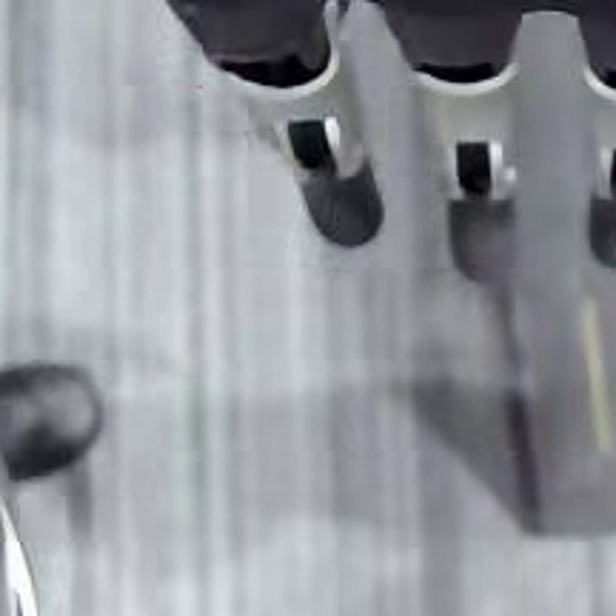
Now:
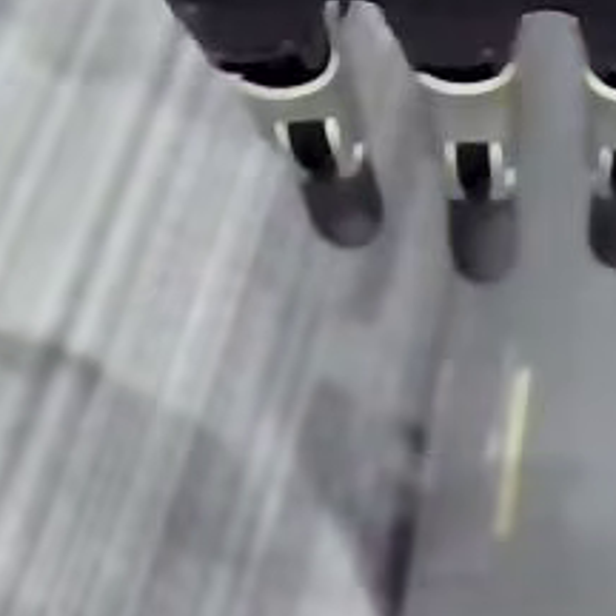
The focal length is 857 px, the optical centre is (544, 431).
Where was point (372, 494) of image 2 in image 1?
[488, 430]
